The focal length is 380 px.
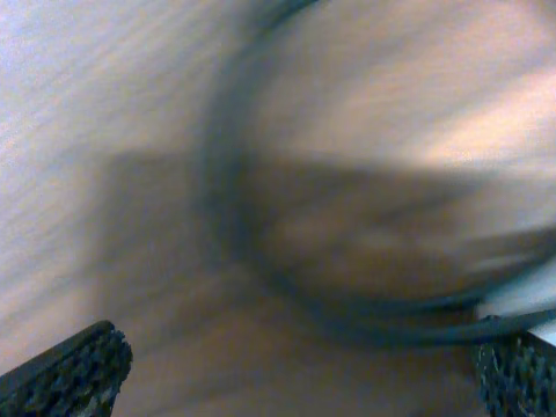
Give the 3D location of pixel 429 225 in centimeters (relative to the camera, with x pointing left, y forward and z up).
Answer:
(-4.0, 9.8, -0.4)

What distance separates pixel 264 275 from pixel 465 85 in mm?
76

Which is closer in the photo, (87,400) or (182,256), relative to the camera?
(87,400)

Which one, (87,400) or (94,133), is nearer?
(87,400)

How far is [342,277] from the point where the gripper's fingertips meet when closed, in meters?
0.02

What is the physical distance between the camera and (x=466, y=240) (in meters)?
0.10

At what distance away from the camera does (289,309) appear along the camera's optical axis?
0.10 m

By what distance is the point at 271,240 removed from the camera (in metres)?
0.11

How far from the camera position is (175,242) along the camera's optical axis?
0.11 meters

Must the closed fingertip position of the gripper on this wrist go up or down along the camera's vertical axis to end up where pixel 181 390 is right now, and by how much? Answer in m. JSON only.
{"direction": "down", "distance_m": 0.019}

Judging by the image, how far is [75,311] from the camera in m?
0.12

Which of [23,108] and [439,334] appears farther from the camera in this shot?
[23,108]

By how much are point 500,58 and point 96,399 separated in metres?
0.13

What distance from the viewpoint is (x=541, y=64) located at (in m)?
0.09

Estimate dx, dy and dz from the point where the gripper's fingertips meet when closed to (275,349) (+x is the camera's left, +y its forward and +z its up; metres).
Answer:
(0.005, 0.009, -0.005)

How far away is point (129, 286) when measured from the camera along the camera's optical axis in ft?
0.38

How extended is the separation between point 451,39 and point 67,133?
0.12 metres

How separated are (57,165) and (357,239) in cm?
9.8

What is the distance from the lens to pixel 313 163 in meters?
0.11

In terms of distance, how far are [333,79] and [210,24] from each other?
4.3 centimetres

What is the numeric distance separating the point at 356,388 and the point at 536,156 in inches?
3.02

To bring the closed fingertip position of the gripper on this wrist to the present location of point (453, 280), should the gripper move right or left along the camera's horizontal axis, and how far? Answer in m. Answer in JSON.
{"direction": "right", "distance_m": 0.041}

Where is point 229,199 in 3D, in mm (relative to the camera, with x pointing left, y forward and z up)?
(14, 111, 3)

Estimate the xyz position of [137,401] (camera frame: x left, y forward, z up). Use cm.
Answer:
(4.1, 11.2, -5.7)

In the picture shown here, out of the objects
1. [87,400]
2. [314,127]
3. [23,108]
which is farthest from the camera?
[23,108]

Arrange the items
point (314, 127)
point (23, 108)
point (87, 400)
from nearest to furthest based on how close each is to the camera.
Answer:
point (87, 400), point (314, 127), point (23, 108)

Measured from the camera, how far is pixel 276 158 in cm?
10.9
